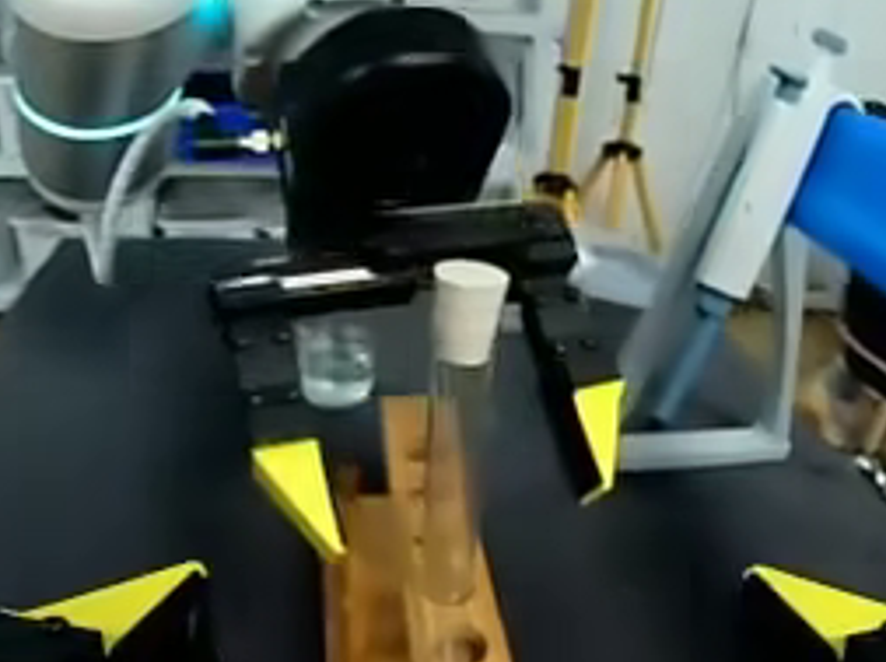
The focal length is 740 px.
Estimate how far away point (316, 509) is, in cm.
20.8
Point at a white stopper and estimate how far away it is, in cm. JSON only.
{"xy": [471, 288], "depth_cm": 20.7}
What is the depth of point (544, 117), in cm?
237.9
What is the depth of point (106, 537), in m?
0.37
